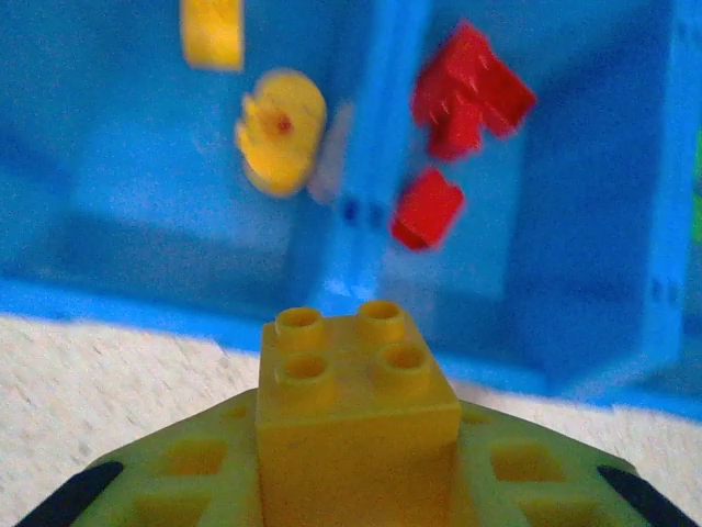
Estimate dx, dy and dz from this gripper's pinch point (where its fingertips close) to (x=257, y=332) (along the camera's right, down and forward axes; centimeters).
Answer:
(-4.6, -0.1, 11.1)

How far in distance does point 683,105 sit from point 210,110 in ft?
0.844

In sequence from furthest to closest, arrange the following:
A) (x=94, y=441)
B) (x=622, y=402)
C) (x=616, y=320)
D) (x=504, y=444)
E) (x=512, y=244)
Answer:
(x=512, y=244) > (x=622, y=402) > (x=94, y=441) > (x=616, y=320) > (x=504, y=444)

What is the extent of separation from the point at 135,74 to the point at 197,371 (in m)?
0.178

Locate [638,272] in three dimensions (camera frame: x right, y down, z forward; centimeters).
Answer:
(14.0, 0.5, 20.5)

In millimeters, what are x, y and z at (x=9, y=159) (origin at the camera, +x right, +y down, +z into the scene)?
(-140, -42, 174)

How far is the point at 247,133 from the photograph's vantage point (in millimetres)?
232

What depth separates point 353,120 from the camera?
16.7cm

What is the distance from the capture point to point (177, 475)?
0.062 m

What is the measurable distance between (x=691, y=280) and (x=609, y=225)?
16.2 cm

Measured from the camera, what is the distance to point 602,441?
320 millimetres

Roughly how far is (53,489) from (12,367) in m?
0.069

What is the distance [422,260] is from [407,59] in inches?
5.59

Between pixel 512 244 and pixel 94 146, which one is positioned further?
pixel 512 244

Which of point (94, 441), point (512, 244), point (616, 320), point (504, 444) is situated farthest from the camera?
point (512, 244)

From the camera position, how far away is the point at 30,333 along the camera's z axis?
0.750 feet

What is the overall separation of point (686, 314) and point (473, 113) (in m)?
0.233

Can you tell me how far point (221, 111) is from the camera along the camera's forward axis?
260 mm

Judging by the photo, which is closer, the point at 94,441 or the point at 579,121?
the point at 94,441

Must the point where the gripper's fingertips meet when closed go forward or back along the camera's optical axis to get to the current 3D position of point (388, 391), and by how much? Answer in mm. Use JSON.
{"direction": "back", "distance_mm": 28}

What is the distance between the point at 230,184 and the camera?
0.258m

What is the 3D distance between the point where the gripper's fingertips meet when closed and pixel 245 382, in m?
0.179

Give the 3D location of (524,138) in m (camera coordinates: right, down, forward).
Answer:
(0.128, -0.091, 0.313)

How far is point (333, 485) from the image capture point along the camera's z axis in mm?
65

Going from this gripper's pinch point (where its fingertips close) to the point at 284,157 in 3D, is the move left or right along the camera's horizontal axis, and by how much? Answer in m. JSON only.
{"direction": "left", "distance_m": 0.038}

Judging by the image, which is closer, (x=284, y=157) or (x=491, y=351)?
(x=284, y=157)

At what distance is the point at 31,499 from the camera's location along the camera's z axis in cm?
22.3
